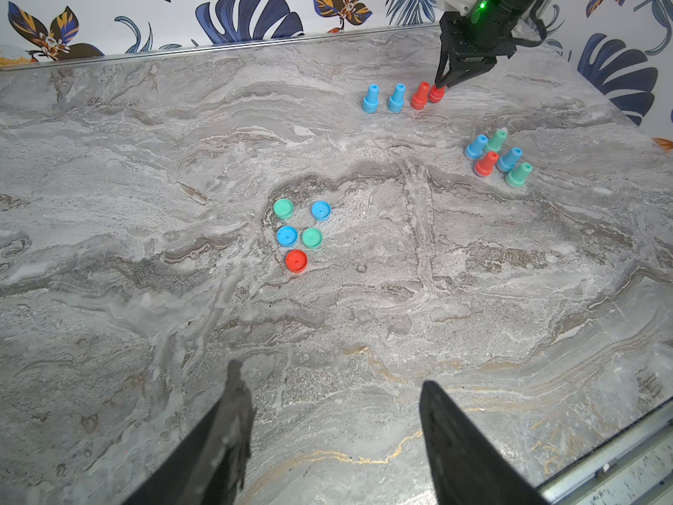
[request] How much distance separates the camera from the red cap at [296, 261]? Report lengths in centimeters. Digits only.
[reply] 34.8
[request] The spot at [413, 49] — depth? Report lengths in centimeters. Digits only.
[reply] 57.1
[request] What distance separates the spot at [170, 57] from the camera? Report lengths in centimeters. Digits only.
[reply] 48.6
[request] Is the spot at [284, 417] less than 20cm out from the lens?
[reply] No
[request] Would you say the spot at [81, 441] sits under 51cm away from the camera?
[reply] Yes
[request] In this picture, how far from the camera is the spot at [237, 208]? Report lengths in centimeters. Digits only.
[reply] 37.3
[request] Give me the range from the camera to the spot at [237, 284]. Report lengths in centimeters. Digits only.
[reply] 33.1
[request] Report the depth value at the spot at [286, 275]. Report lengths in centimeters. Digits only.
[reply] 34.2
